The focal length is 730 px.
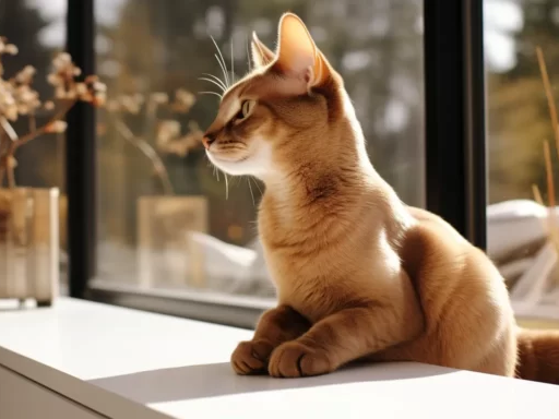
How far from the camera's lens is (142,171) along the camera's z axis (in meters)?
1.79

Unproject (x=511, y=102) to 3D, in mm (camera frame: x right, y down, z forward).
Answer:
(303, -141, 972)

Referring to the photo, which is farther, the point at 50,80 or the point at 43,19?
the point at 43,19

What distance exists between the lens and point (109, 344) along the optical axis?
101cm

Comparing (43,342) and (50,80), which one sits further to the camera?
(50,80)

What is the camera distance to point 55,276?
150 cm

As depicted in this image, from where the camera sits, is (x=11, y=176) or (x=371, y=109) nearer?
(x=371, y=109)

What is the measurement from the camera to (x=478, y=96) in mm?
996

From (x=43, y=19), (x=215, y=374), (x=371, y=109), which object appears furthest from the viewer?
(x=43, y=19)

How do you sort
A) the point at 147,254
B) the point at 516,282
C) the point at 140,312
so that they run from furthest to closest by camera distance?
1. the point at 147,254
2. the point at 140,312
3. the point at 516,282

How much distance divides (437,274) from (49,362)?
453 mm

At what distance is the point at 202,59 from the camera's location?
5.07 ft

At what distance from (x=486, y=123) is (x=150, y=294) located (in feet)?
2.91

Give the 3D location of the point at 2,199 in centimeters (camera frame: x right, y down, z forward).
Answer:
(-55, -2, 145)

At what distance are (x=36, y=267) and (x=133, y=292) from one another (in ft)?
0.83

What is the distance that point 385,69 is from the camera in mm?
1159

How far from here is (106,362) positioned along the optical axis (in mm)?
854

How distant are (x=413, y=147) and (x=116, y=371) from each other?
1.77 ft

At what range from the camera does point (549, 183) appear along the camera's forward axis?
91 cm

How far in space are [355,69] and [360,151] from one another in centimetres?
42

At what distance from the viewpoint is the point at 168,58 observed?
1677mm

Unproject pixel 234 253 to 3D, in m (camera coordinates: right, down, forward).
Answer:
(-0.09, 0.09, 1.47)

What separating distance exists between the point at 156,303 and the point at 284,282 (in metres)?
0.80
